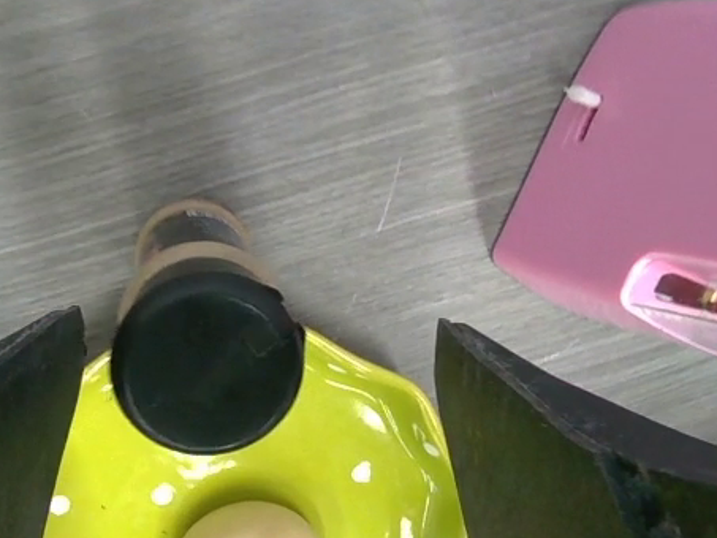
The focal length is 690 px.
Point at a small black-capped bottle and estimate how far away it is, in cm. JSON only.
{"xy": [208, 345], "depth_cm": 14.0}
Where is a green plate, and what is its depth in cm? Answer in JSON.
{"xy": [347, 464], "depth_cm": 26.2}
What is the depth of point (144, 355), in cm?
13.8
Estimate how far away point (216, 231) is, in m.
0.192
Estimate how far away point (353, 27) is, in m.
0.232
